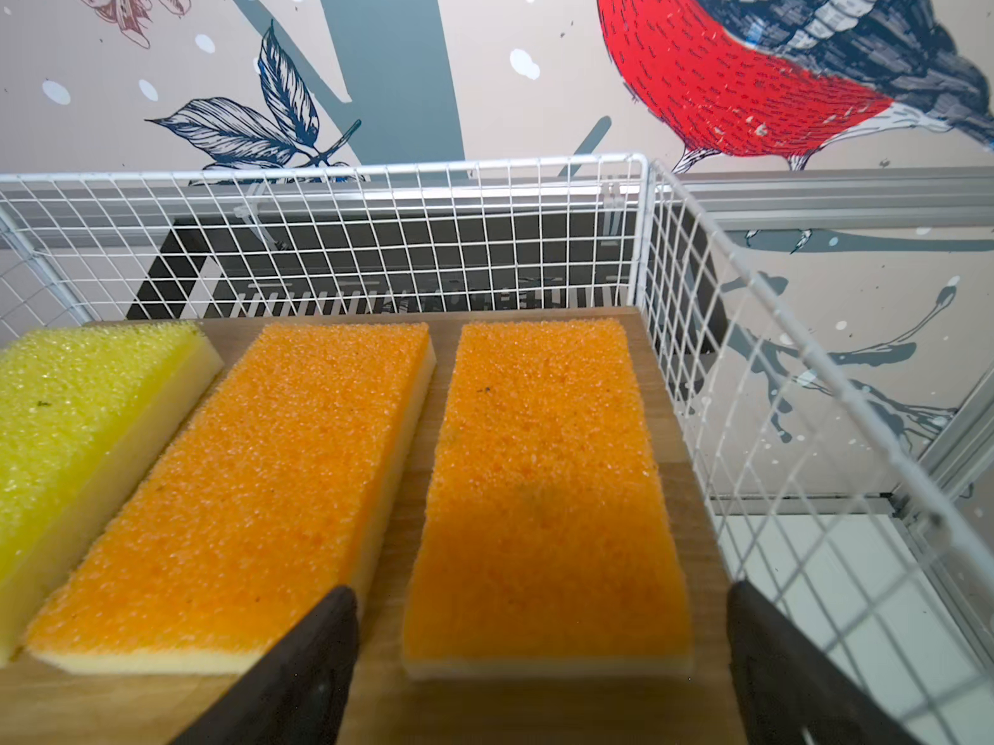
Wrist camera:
* **required lateral move for the yellow sponge located at (x=47, y=432):** Left.
* **the end orange sponge located at (x=547, y=499) fingertip range:** 3 cm.
